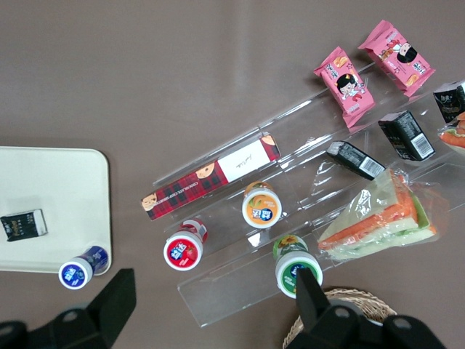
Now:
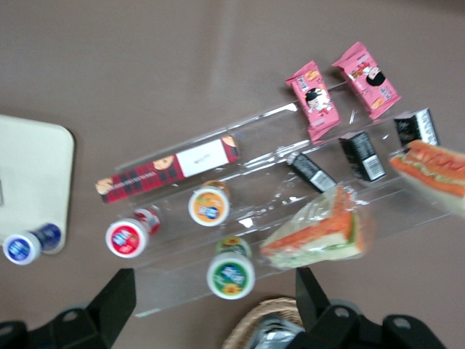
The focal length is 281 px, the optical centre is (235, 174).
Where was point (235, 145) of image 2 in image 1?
[274, 143]
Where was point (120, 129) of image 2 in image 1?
[152, 143]
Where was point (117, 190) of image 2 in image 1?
[162, 205]
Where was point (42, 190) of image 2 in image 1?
[83, 215]
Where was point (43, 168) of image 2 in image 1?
[81, 192]
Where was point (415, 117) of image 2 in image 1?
[461, 88]
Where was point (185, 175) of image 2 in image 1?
[228, 180]
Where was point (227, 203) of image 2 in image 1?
[279, 203]
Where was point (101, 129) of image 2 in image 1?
[132, 146]
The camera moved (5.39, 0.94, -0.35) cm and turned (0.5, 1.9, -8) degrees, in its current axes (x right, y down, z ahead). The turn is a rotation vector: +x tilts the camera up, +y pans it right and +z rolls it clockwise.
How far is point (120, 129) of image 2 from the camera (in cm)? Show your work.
In image 1: (152, 143)
Lens distortion: small
With the camera's turn undone = (152, 143) rotated by (-0.5, -1.9, 8) degrees = (147, 133)
Disparity in x = 147 − 120 = 27 px
Pixels from centre = 147 − 235 = -88 px
Depth = (focal length × move right − pixels from centre × move ahead) ÷ disparity = (281 × 5.39 − (-88) × (-0.35)) ÷ 27 = (1514.59 − 30.8) ÷ 27 = 1483.79 ÷ 27 = 55.0 cm
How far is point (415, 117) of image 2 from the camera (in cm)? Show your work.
In image 1: (461, 88)
Lens distortion: small
With the camera's turn undone = (461, 88) rotated by (-0.5, -1.9, 8) degrees = (455, 124)
Disparity in x = 455 − 415 = 40 px
Pixels from centre = 455 − 235 = 220 px
Depth = (focal length × move right − pixels from centre × move ahead) ÷ disparity = (281 × 5.39 − 220 × (-0.35)) ÷ 40 = (1514.59 − (-77)) ÷ 40 = 1591.59 ÷ 40 = 39.8 cm
